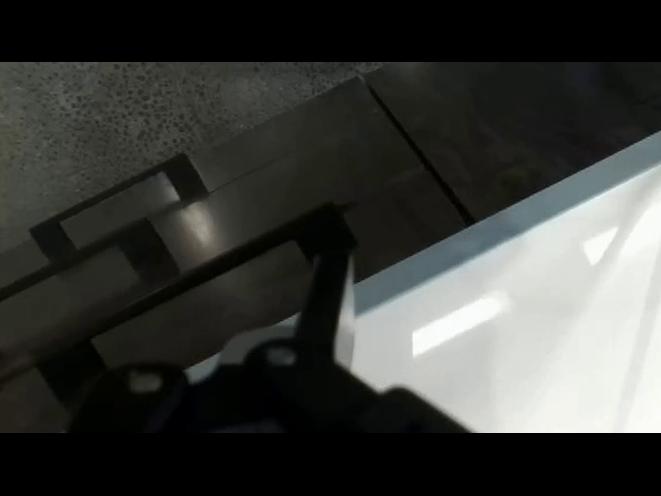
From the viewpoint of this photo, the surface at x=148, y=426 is 4.1 inches away.
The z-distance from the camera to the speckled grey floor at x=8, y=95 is 47.4 inches.
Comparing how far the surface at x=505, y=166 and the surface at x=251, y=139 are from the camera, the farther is the surface at x=251, y=139.
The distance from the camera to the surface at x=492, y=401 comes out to 16.9 inches.
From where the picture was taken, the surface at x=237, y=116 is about 48.3 inches away.
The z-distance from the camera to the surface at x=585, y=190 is 15.7 inches.
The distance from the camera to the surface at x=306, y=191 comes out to 25.7 inches.
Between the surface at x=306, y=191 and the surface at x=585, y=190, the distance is 11.8 inches.
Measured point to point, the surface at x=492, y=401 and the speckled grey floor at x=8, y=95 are 40.0 inches apart.
